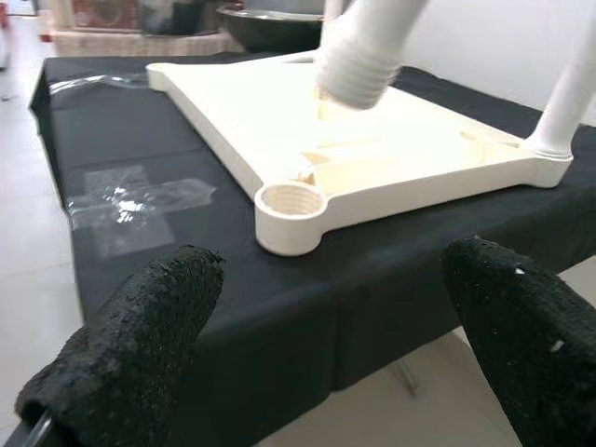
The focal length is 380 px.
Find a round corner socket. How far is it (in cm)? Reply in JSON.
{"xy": [299, 223], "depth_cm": 30.4}
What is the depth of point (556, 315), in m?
0.07
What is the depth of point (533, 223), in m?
0.41
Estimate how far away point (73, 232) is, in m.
0.32
